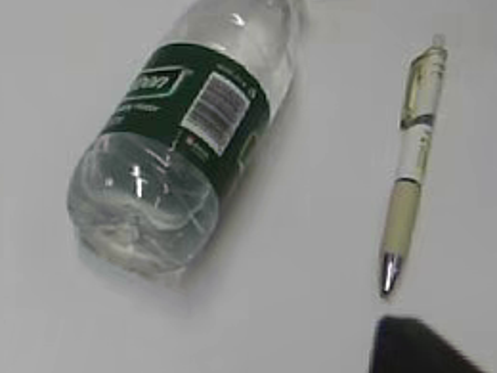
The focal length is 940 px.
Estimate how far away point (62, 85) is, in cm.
43.9
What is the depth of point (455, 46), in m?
0.463
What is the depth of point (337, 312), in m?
0.374
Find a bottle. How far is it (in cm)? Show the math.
Location: (182, 129)
Endpoints: (136, 77), (257, 143)
Size in pixels = sqrt((257 - 136)^2 + (143 - 77)^2) = 138 px
True size ≈ 5.6 cm
Depth = focal length * true size / size in pixels = 940 * 5.6 / 138 = 38.1 cm
